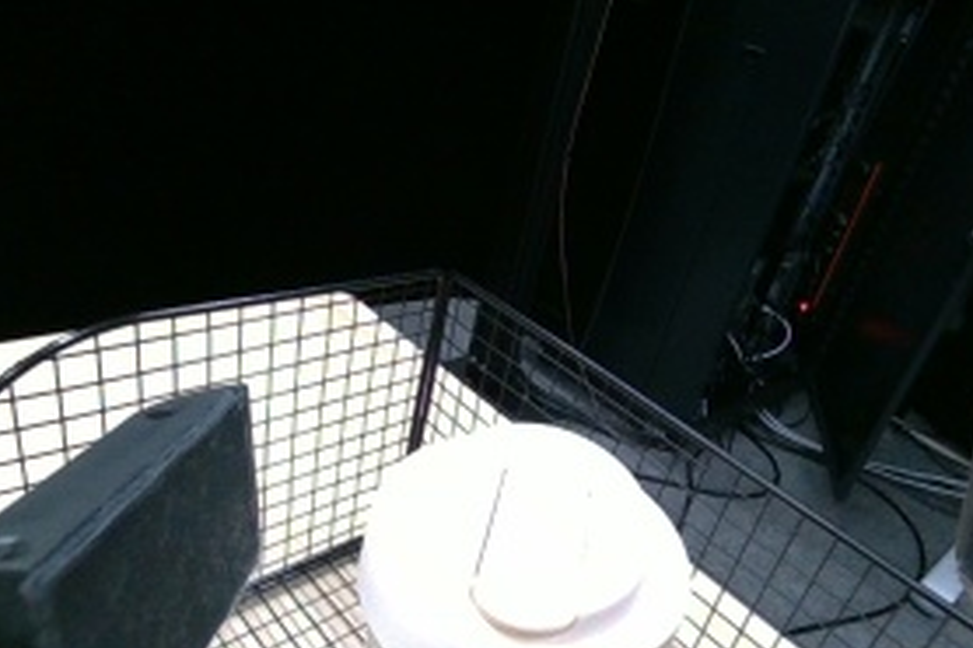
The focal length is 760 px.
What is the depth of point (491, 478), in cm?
19.8
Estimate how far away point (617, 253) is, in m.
1.72
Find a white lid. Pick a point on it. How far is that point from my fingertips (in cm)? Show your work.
Where the fingertips would meet: at (591, 401), depth ≈ 11.2 cm
White lid: at (523, 572), depth ≈ 16.9 cm
Ahead = object depth - fingertip depth = 16.9 - 11.2 = 5.7 cm
Right of the fingertips ≈ -1.0 cm
Down from the fingertips ≈ 4.1 cm
Total distance = √(ahead² + right² + down²) = √(5.7² + (-1.0)² + 4.1²) = 7.1 cm
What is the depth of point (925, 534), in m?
1.77
